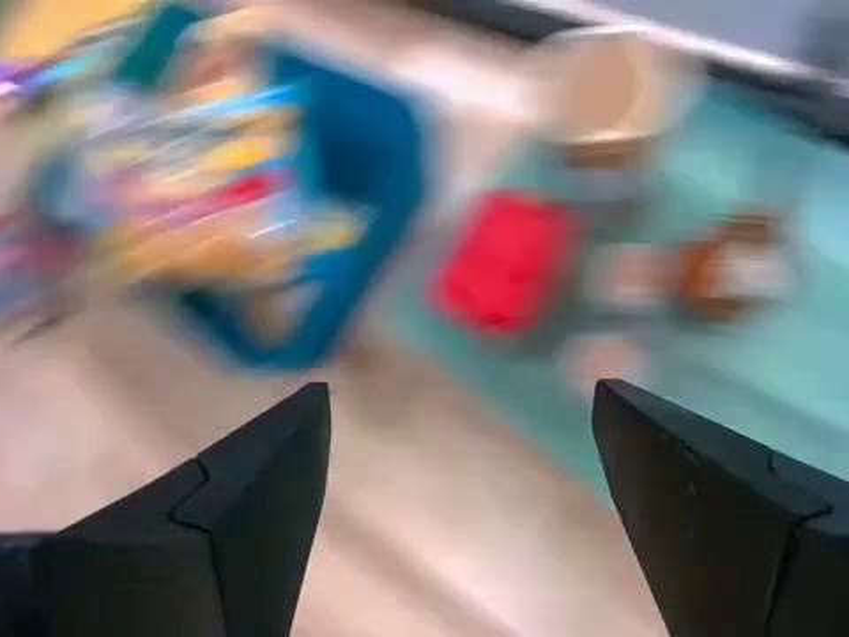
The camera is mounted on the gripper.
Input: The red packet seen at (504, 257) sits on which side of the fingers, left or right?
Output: right
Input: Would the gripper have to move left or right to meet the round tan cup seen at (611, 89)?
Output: right
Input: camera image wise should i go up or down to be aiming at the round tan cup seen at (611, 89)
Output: up
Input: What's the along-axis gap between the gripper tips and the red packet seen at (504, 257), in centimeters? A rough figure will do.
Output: 16
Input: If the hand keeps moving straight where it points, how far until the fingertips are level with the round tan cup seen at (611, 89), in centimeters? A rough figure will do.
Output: 16
